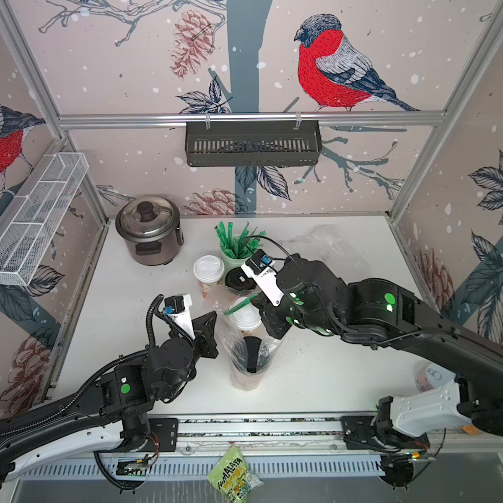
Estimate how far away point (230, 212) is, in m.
1.278
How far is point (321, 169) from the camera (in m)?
1.126
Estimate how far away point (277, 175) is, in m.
1.153
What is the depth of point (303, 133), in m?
0.933
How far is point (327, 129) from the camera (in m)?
1.009
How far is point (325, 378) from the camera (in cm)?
83.5
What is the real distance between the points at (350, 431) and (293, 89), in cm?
94.1
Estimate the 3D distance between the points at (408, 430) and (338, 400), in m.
0.214
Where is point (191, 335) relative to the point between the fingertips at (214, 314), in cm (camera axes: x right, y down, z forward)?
-4.2, 2.2, -8.7
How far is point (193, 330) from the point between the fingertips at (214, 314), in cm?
10.7
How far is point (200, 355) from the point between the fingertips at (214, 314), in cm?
11.5
